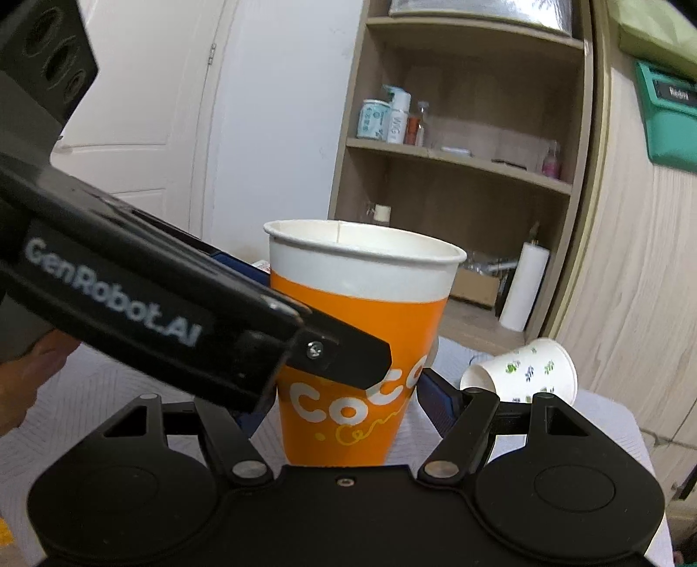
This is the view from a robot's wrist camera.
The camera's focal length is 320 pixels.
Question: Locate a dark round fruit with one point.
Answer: The camera can't see the dark round fruit from here.

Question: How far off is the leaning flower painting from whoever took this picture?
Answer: This photo doesn't show any leaning flower painting.

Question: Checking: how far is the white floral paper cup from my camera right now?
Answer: 21.2 centimeters

